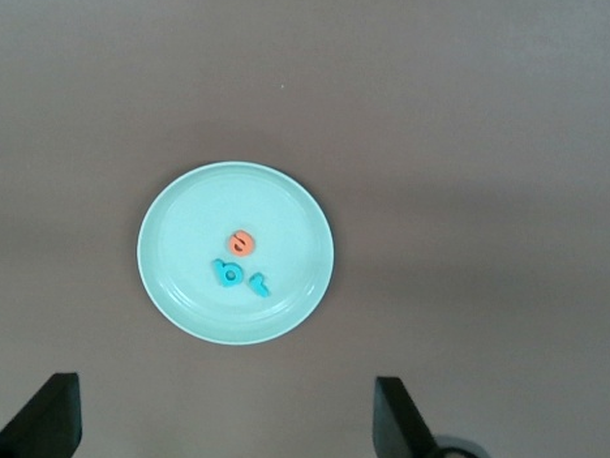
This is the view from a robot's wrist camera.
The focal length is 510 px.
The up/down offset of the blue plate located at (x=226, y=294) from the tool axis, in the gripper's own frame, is 0.08 m down.
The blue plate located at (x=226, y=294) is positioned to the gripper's left.
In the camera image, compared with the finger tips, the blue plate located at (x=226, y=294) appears higher.
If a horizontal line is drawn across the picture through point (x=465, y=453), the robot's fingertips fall above it.
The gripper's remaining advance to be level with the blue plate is 0.37 m.
